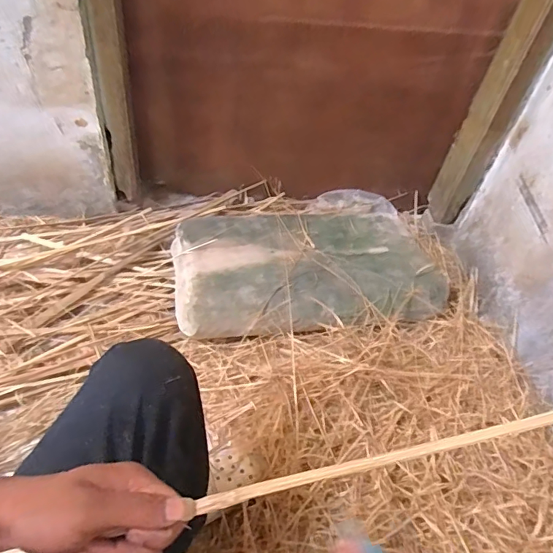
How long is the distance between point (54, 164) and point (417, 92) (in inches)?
34.83

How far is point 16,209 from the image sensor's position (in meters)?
1.262

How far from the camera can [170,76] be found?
1.205m

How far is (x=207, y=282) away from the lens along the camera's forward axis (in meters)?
1.023

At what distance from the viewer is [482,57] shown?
1096 mm

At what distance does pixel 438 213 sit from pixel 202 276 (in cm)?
70.7

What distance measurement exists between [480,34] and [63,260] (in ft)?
3.468

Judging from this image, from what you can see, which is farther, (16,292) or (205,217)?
(205,217)

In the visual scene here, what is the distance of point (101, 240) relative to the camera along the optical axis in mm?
1176

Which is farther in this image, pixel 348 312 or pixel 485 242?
pixel 485 242

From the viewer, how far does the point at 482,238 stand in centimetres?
123.8

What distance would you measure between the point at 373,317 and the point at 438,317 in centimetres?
19.3

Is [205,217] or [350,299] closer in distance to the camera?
[350,299]

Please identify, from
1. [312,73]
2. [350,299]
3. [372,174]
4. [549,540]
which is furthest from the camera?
[372,174]

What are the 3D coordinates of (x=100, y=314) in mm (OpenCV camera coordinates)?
(-394, 86, 1066)

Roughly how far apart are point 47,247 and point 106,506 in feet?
3.397

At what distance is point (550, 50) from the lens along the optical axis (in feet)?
3.289

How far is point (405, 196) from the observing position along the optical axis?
1.382 metres

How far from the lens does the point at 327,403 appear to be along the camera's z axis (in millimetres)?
920

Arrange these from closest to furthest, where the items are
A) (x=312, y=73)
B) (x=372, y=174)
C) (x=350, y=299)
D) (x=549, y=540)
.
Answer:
1. (x=549, y=540)
2. (x=350, y=299)
3. (x=312, y=73)
4. (x=372, y=174)

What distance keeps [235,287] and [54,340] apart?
0.401m

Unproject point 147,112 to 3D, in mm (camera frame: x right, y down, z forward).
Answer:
(-344, -436, 1278)

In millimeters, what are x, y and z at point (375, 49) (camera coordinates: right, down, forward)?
(220, -508, 1113)
